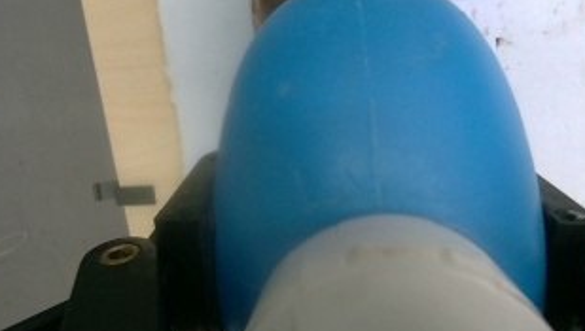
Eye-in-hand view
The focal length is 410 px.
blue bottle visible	yes
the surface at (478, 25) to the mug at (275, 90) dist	no mug in view
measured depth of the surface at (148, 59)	41.6cm
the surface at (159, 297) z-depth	6.5cm
